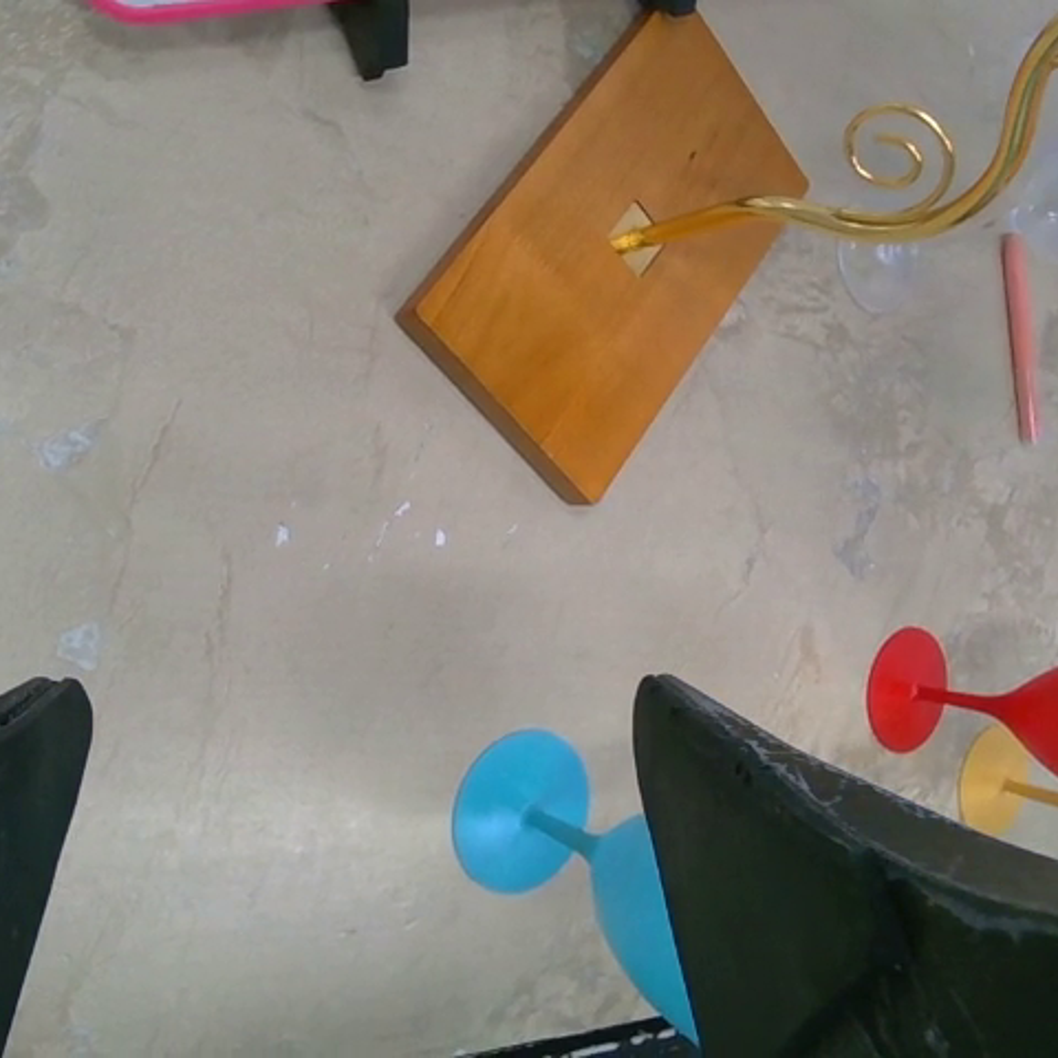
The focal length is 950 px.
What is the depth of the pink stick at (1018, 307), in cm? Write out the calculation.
Real size ≈ 13.4 cm
Edges: (1011, 233), (1033, 444)
Size in pixels = sqrt((1033 - 1011)^2 + (444 - 233)^2) = 212 px
Distance from the camera = focal length * real size / size in pixels = 950 * 13.4 / 212 = 60.0 cm
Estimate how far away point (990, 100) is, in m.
0.57
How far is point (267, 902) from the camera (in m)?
0.38
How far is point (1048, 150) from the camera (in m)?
0.60
